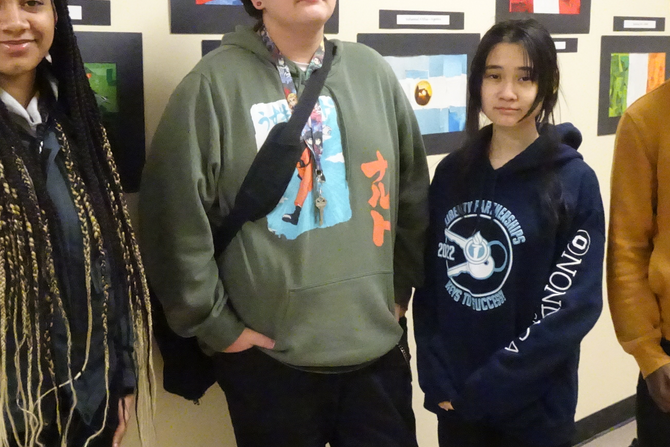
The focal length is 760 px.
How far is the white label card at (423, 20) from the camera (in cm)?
218.9
